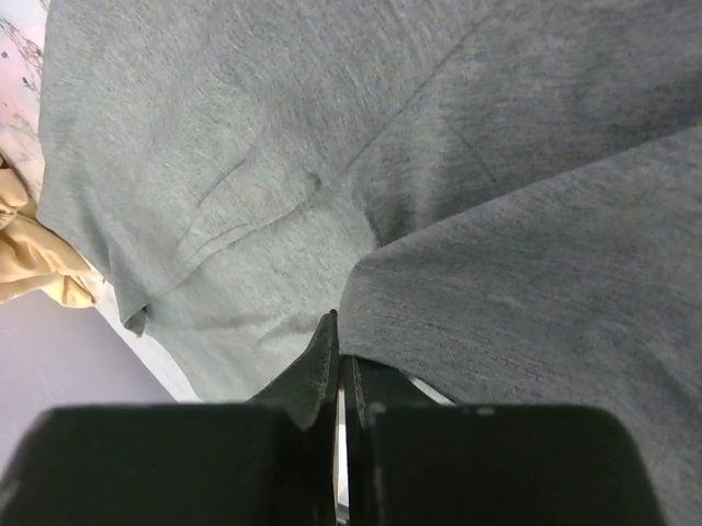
Distance from camera to the surface at (x=135, y=395) minus distance to the surface at (x=670, y=390): what is it (millimeters)? No need to be exact.

about 570 millimetres

The surface at (x=256, y=263) vs the surface at (x=346, y=104): is the first one nearer the camera?

no

Based on this photo, what's the distance between the surface at (x=256, y=263) and the surface at (x=74, y=199) (millimeters)? No need to be exact.

about 213 millimetres

So how far away from us is the surface at (x=321, y=388) in this picture (millimeters)? No need to be exact.

about 85 millimetres

The surface at (x=66, y=77) to the surface at (x=346, y=104), how far (millimeters)? No need to be exact.

about 198 millimetres

the depth at the surface at (x=74, y=199) (millimeters)? No need to be exact.

about 350 millimetres

